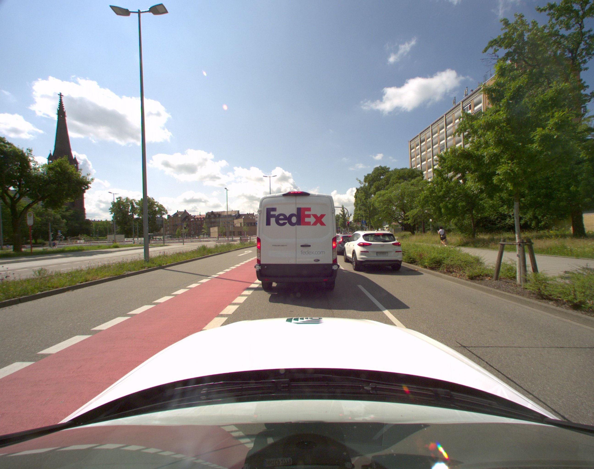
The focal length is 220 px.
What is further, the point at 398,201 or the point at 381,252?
the point at 398,201

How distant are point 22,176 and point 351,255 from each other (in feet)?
106

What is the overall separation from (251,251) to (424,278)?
563 inches

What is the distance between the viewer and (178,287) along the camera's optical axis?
6.54m

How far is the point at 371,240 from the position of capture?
1046 cm

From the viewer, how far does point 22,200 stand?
21.7 meters

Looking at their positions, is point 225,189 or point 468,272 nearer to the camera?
point 468,272

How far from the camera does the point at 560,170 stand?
12375 mm

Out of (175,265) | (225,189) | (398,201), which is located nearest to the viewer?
(175,265)

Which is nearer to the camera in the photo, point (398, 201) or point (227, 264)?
point (227, 264)

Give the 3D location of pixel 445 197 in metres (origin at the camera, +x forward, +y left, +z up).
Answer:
(17.21, -11.19, 2.71)

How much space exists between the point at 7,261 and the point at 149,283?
17.4 meters

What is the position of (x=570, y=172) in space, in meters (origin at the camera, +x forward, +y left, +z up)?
(12.17, -14.77, 3.28)

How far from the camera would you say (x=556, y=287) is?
431 centimetres

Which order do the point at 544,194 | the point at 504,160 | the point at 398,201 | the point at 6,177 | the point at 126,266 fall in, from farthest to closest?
the point at 398,201, the point at 6,177, the point at 544,194, the point at 126,266, the point at 504,160

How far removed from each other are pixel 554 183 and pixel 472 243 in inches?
206

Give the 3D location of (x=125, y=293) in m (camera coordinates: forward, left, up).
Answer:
(5.85, 4.64, -1.57)

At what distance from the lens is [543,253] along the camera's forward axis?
1060 centimetres

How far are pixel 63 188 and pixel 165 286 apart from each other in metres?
26.2

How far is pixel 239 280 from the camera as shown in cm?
738

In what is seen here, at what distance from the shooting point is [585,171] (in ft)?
37.9

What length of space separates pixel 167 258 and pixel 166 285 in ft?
20.9

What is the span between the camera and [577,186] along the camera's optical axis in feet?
39.2
